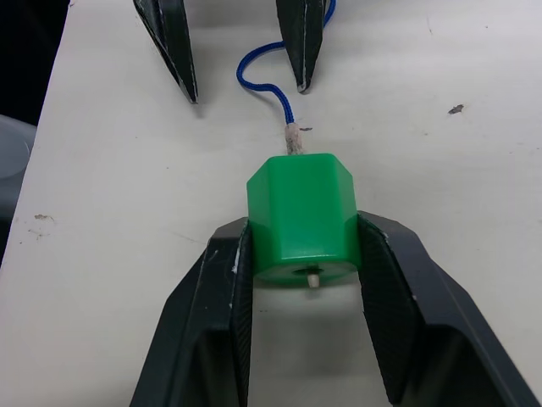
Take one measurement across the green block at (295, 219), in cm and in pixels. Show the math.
Actual size ~ 2.9 cm
Edges: (250, 223), (356, 215)
Size in pixels = sqrt((356 - 250)**2 + (223 - 215)**2) = 106 px
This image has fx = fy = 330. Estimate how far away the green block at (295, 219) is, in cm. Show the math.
Distance from the camera = focal length * actual size / size in pixels = 330 * 2.9 / 106 = 9.0 cm
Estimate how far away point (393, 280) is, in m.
0.066
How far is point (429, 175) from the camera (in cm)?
10.9
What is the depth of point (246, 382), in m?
0.070
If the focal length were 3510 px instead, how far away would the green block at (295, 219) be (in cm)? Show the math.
Distance from the camera = focal length * actual size / size in pixels = 3510 * 2.9 / 106 = 96.0 cm
